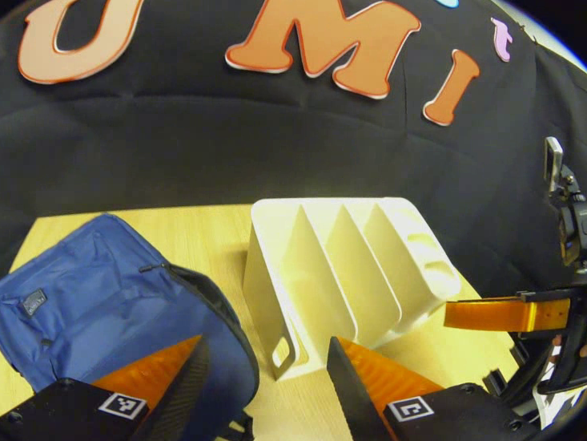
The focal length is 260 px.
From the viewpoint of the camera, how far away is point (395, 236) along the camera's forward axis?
17.92 inches

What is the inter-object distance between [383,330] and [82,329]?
1.513ft

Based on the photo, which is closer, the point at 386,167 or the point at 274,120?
the point at 274,120

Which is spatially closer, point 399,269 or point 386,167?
point 399,269

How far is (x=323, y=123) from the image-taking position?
0.558 metres

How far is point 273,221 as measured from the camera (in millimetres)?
437

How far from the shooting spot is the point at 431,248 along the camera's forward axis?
44.8 cm

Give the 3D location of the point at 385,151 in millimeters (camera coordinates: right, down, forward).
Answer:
(276, -233, 707)

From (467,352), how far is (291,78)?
29.92 inches

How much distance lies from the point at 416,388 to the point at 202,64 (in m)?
0.517

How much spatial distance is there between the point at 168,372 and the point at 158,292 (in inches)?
10.91

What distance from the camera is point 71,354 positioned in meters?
0.198

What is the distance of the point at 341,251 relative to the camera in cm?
47.0

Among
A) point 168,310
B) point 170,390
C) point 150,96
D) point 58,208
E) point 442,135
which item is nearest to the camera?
point 170,390

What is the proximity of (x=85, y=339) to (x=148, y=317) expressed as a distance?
10.6 cm

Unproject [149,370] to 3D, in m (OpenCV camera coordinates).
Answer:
(-0.064, 0.077, 0.084)

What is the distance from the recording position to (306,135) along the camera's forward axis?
57.2 cm

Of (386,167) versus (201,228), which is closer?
(201,228)

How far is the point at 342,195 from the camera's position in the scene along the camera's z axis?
81.2cm

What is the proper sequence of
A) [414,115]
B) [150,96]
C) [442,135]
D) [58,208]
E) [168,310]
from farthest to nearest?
[442,135] > [414,115] > [58,208] > [150,96] > [168,310]

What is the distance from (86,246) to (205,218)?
0.325m

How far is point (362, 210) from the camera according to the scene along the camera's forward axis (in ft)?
1.637

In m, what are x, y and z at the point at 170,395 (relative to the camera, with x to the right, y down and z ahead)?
(-0.045, 0.076, 0.068)
